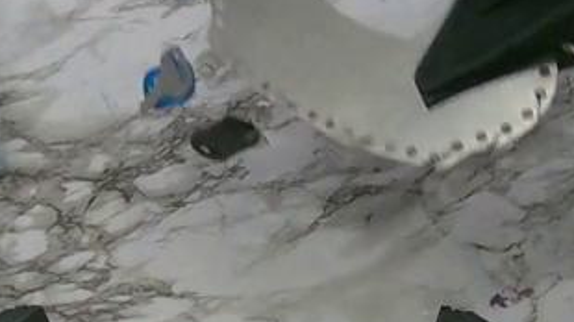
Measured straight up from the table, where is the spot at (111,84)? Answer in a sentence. Its height is 0.0 cm.
